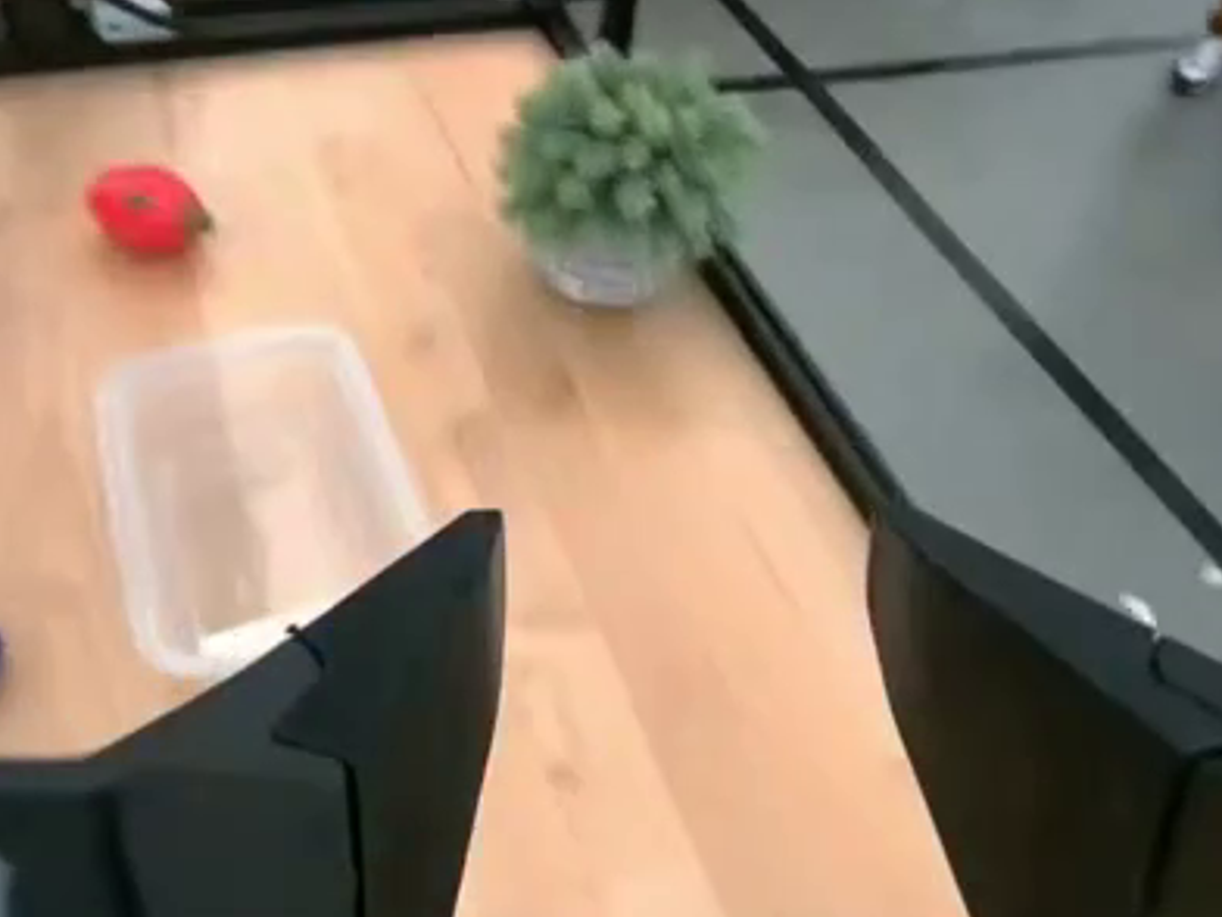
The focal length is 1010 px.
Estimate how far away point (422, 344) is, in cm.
57.8
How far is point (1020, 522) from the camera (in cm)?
162.3
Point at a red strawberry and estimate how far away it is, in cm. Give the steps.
Pixel: (151, 213)
Edge pixels: (113, 169), (184, 252)
Span in the image = sqrt((184 - 113)^2 + (252 - 169)^2) = 109 px
Physical span ≈ 6.0 cm
Depth = focal length * physical span / span in the image = 1010 * 6.0 / 109 = 55.6 cm
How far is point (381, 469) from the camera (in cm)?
47.4
